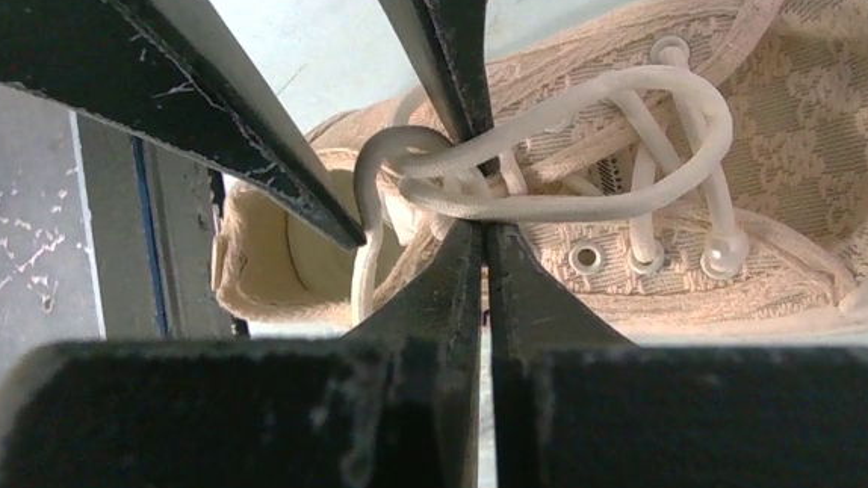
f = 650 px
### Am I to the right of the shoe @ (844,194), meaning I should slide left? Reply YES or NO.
NO

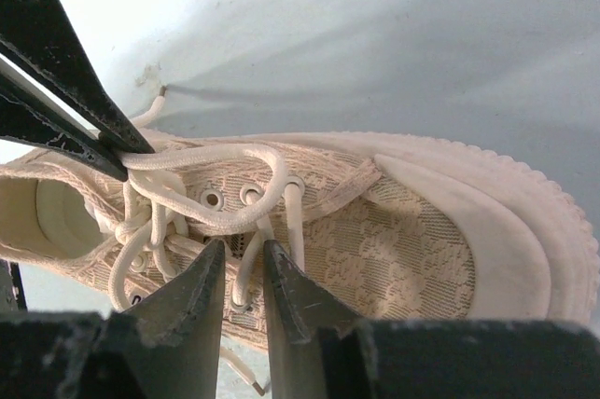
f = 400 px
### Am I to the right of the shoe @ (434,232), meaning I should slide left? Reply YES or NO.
NO

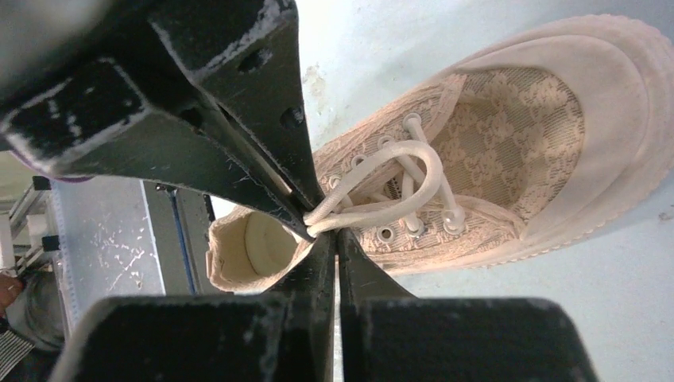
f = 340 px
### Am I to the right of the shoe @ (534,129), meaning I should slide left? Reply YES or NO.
NO

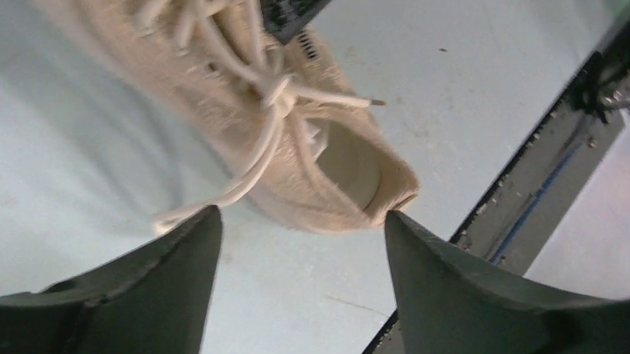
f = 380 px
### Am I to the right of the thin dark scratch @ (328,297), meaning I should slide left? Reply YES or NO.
NO

